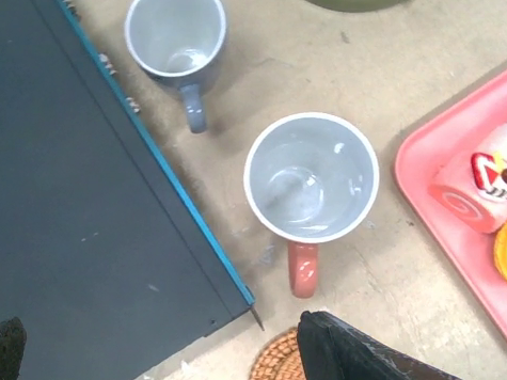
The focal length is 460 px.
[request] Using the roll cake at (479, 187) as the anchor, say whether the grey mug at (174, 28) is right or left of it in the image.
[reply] left
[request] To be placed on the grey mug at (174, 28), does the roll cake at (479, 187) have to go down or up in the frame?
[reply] up
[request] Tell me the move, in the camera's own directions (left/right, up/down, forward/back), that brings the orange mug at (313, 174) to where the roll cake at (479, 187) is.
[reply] right by 4.0 inches, then down by 0.7 inches, then back by 2.1 inches
